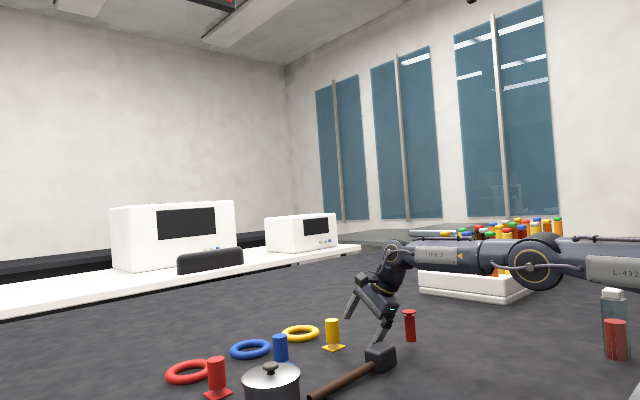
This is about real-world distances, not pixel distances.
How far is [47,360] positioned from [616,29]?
16.242 feet

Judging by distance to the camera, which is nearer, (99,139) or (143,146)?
(99,139)

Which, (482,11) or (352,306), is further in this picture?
(482,11)

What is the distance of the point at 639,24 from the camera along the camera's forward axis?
12.078 ft

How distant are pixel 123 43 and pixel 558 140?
587.3 centimetres

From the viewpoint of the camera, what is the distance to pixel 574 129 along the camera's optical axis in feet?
13.500

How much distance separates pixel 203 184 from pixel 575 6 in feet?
17.767

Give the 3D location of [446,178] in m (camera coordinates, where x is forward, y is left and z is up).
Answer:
(5.242, -1.662, 0.282)

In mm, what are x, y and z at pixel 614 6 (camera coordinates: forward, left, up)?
(3815, -2816, 1850)

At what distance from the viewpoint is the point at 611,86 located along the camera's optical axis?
12.674ft

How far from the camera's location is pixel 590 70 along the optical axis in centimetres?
398.5

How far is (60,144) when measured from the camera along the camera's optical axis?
5246 millimetres

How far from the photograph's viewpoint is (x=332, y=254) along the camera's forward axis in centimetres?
385.2

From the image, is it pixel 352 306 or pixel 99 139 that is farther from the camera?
pixel 99 139

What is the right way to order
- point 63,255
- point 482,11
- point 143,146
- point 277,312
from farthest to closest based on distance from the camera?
point 143,146 > point 482,11 > point 63,255 > point 277,312

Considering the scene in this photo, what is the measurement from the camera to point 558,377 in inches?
31.38

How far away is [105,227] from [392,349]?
561.5 cm

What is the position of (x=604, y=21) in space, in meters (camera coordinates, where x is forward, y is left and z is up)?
(3.879, -2.766, 1.736)

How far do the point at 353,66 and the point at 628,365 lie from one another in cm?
608.7

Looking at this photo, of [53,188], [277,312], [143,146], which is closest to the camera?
[277,312]

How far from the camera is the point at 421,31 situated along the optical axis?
5.417 metres

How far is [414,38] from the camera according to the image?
5.505 meters

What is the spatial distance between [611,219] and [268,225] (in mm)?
3375
